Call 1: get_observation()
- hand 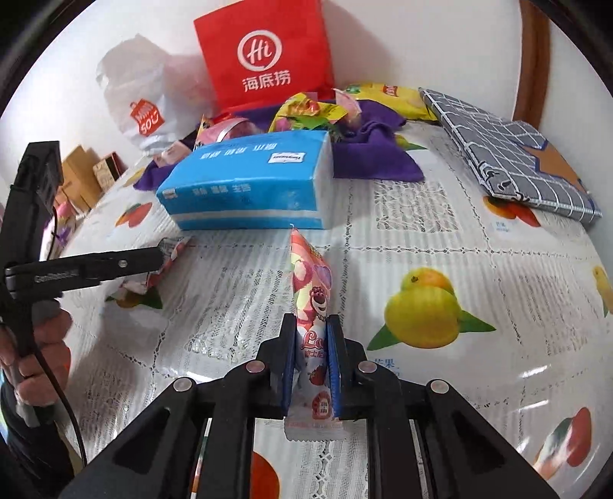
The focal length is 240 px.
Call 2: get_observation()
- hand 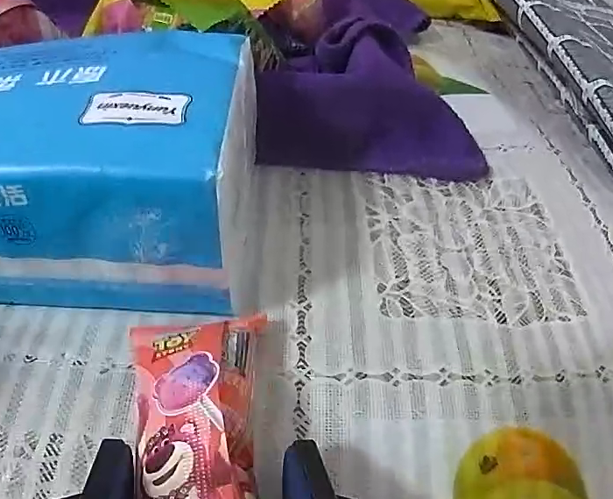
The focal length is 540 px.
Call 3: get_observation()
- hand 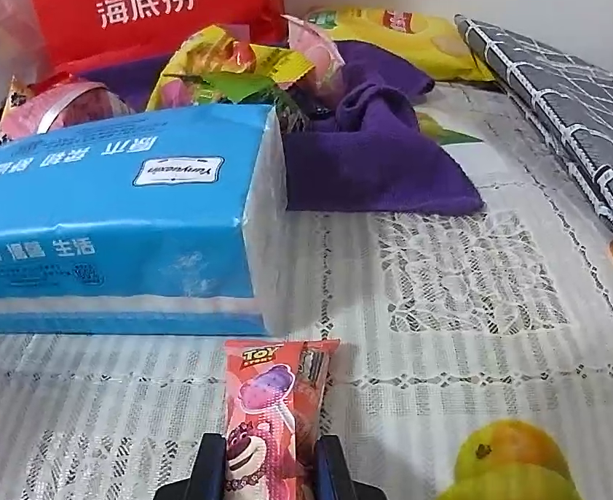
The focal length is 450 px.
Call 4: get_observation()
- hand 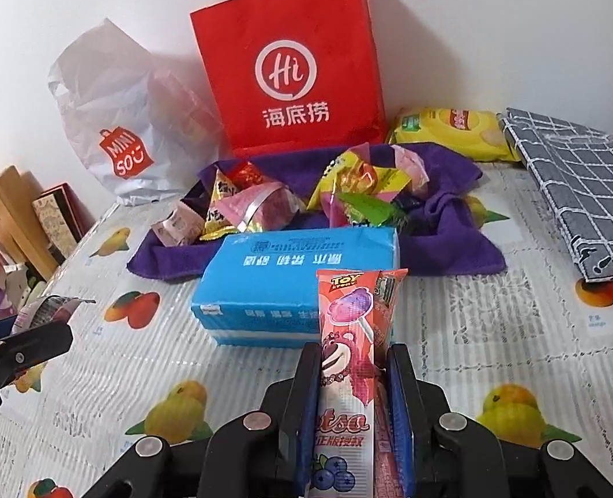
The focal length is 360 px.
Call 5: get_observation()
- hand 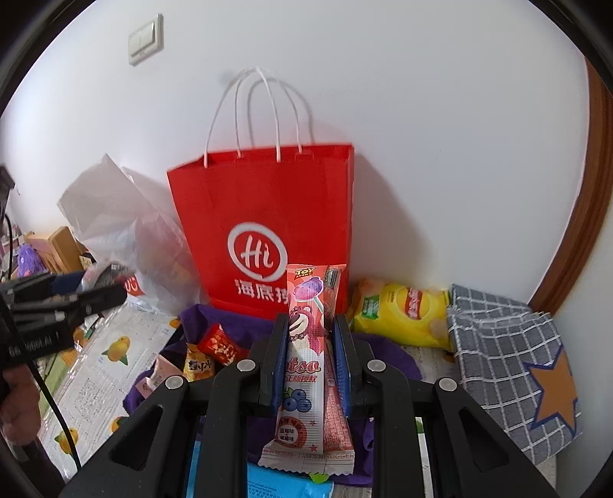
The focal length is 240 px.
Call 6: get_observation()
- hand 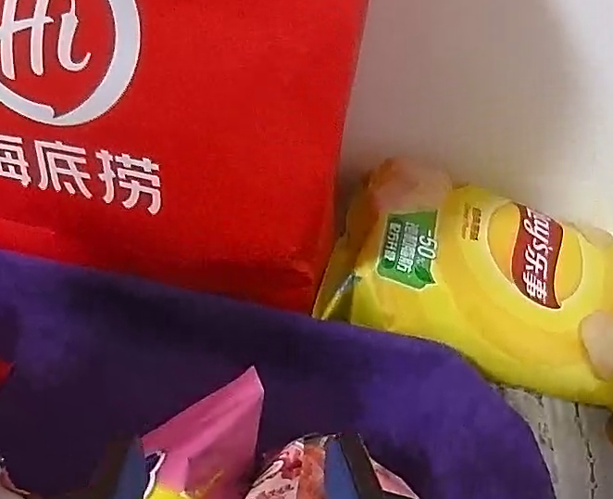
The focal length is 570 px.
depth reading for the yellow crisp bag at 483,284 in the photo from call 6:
266 mm.
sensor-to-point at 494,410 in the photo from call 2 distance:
138 mm.
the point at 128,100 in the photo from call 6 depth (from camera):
191 mm.
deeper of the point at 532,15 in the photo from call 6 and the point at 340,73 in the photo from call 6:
The point at 532,15 in the photo from call 6.
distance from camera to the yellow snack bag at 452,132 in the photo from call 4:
440 mm.
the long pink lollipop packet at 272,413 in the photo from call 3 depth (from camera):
109 mm.
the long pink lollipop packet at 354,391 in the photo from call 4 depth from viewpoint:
98 mm.
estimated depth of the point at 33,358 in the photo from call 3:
152 mm.
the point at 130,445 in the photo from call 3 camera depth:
124 mm.
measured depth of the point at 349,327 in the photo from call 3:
159 mm.
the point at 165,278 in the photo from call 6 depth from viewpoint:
249 mm.
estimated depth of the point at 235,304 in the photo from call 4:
252 mm.
